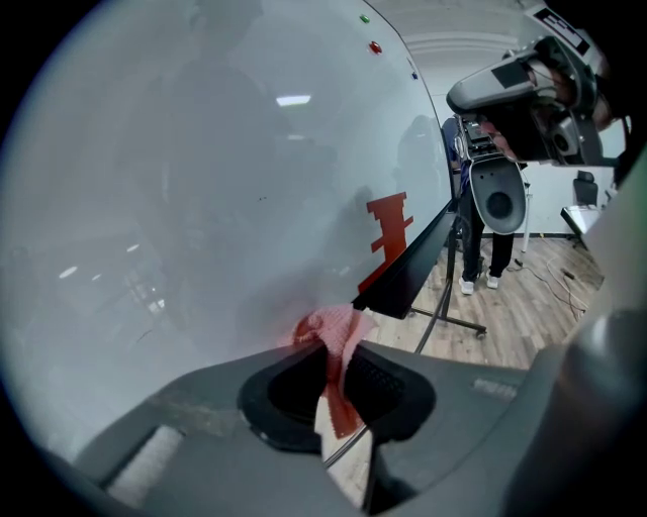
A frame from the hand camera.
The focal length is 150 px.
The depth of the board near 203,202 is 6.7 centimeters.
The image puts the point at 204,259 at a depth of 7.1 centimeters.
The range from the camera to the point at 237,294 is 8.4 centimeters.
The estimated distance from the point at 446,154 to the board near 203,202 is 86.2 centimeters.
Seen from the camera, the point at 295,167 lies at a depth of 10.0 centimeters.
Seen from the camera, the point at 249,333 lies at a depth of 8.8 centimeters.
